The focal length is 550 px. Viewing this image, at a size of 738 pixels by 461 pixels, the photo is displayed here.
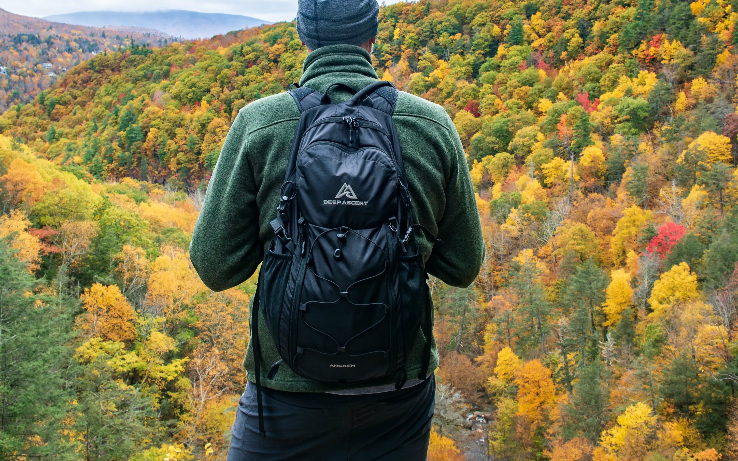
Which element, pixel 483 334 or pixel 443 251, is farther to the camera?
pixel 483 334

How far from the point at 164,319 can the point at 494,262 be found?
104 feet

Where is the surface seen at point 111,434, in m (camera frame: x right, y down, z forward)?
(-9.12, 7.21, 19.47)

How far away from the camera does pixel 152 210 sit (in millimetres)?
47421

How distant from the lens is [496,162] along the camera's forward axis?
239ft

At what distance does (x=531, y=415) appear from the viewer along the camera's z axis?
32.8 meters

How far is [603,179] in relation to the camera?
64.1 m

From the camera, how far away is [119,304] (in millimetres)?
26838

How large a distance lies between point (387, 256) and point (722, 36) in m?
94.0

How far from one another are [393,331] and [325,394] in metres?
0.34

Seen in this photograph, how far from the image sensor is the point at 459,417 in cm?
3092

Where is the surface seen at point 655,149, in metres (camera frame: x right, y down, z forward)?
(32.26, -9.19, 63.73)

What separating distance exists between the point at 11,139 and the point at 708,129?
64.1m

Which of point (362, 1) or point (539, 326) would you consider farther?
point (539, 326)

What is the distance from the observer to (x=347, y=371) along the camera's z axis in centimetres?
156

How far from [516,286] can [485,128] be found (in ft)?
152

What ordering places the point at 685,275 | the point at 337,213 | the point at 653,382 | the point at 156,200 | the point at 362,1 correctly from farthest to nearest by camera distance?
the point at 156,200
the point at 685,275
the point at 653,382
the point at 362,1
the point at 337,213

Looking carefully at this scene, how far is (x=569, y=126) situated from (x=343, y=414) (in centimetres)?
7692

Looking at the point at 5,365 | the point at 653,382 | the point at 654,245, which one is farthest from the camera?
the point at 654,245

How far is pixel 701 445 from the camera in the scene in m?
25.8

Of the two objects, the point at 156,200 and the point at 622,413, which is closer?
the point at 622,413

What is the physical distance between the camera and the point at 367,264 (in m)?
1.45

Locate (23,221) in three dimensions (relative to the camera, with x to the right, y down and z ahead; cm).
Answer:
(-1771, -44, 2764)
